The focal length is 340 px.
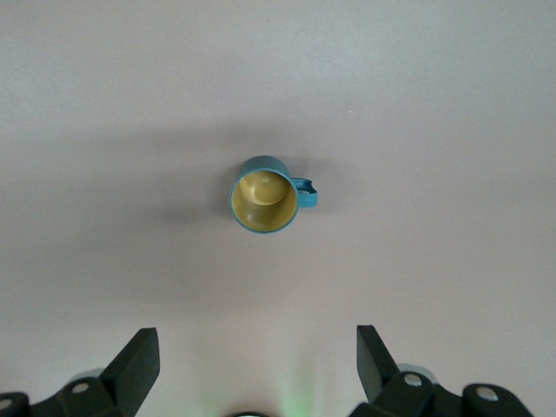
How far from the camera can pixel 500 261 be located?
0.535m

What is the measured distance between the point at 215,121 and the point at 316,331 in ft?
1.247

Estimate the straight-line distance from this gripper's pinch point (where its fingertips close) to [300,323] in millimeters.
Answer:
428

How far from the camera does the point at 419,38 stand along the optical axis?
1.386ft

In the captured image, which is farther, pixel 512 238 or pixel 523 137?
pixel 512 238

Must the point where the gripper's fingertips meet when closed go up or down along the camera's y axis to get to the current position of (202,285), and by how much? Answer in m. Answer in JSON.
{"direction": "down", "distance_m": 0.062}

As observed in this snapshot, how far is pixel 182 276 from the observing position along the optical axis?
0.534m

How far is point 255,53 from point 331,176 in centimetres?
19.3

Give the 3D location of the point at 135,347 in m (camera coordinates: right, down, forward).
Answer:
(-0.056, 0.053, 0.129)

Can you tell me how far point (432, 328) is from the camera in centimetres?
57.7

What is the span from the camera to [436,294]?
55.3 centimetres

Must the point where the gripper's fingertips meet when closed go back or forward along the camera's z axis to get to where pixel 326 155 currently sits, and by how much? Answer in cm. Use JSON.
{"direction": "forward", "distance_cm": 30.9}

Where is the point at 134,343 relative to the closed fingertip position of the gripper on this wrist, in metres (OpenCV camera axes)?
(-0.047, -0.006, -0.031)

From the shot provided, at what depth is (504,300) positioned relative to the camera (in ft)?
1.837

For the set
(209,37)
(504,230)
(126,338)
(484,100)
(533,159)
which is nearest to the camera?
(209,37)

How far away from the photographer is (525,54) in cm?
43.1

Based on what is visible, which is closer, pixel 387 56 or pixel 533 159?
pixel 387 56

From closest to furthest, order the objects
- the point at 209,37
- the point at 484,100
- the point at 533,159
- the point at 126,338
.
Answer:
1. the point at 209,37
2. the point at 484,100
3. the point at 533,159
4. the point at 126,338

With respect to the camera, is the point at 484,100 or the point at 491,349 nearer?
the point at 484,100

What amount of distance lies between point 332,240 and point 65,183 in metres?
0.399

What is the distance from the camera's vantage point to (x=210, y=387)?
0.614m

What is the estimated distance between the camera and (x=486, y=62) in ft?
1.422

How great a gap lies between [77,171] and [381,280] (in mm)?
487

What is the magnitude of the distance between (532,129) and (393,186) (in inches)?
7.98

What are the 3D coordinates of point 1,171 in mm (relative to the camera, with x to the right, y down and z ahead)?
(-394, -54, 471)

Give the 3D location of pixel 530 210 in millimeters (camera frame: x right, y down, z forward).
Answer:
(380, 1, 505)

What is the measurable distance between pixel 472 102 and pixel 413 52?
0.108 meters
